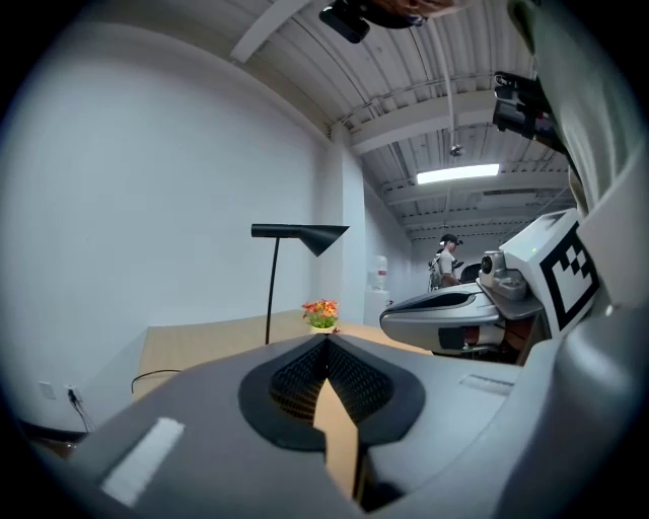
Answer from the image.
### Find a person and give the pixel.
443,266

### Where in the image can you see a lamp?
300,236

